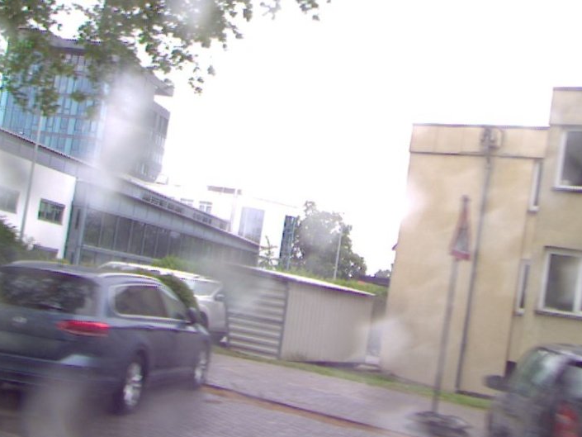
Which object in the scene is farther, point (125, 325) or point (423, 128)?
point (423, 128)

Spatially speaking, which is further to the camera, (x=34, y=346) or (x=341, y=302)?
(x=341, y=302)

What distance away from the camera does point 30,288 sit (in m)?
8.07

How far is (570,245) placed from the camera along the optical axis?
723 inches

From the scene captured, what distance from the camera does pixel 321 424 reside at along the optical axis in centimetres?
997

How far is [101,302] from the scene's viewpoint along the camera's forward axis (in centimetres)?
820

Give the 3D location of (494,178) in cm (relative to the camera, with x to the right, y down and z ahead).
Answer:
(589, -110, 2336)

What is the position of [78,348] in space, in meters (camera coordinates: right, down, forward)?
(-2.05, 1.22, 7.96)

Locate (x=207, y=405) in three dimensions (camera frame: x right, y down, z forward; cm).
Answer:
(-105, 228, 1026)

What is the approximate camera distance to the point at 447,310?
23476 millimetres

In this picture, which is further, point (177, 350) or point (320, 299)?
point (320, 299)

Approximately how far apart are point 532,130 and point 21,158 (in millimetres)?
43501

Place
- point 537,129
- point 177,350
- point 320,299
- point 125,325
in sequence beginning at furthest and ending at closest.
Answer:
point 537,129 → point 320,299 → point 177,350 → point 125,325

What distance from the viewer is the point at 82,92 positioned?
16025mm

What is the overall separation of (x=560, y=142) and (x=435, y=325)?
6.93m

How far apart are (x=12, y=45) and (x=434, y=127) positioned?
44.6 feet

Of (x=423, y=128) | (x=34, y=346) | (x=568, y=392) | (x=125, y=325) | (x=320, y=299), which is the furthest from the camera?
(x=423, y=128)

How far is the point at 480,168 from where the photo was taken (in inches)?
931

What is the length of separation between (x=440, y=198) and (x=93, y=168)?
4839cm

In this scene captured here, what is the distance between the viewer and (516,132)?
2319 centimetres

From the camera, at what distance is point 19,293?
813 centimetres

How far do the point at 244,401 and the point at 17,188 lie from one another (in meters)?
50.6

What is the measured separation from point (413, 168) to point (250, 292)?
709 centimetres
